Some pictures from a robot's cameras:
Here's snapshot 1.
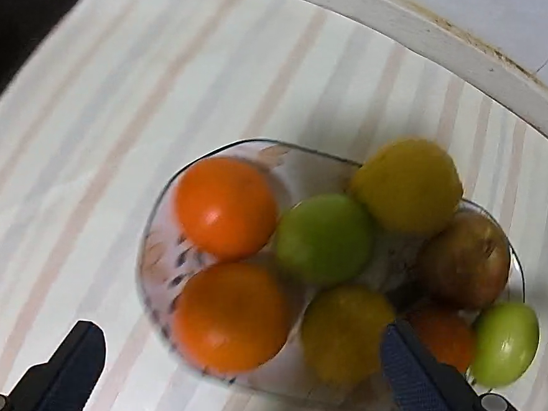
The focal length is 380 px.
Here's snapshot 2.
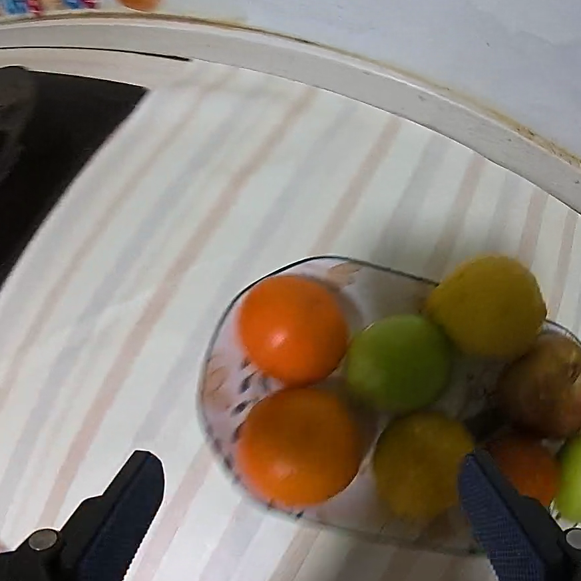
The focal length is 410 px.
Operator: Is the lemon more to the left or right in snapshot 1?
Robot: Right.
